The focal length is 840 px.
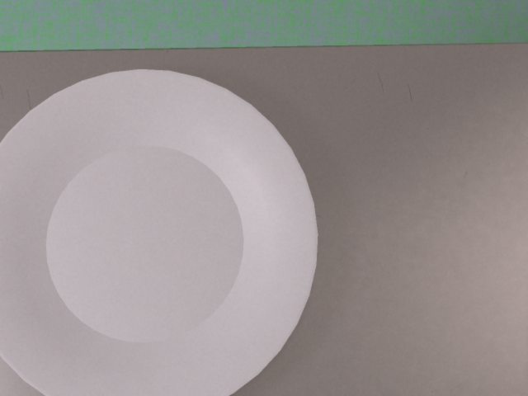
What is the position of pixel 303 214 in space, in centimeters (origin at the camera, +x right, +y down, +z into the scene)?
(2.9, 1.2, 61.8)

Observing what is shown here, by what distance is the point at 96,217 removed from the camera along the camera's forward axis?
636 millimetres

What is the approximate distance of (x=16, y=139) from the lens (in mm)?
629

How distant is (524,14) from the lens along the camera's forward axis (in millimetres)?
1656

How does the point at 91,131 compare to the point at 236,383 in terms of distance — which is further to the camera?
the point at 91,131

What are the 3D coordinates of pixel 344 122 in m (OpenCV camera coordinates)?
(0.062, -0.059, 0.651)

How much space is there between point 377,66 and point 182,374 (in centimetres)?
27.9

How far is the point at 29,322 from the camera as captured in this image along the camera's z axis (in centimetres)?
61.4

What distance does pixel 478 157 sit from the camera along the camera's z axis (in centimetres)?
64.6

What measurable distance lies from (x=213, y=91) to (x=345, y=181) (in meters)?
0.122

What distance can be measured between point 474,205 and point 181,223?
0.223 m

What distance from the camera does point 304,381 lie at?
618mm

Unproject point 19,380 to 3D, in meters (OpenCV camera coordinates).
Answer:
(-0.181, 0.135, 0.620)

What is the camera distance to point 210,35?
1655mm

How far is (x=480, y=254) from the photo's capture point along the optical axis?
63.3cm

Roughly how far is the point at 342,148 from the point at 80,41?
3.690 feet

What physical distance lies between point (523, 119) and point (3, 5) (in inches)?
50.67

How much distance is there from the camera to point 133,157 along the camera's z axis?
644mm

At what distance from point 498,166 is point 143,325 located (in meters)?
0.295

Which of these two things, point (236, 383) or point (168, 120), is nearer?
point (236, 383)
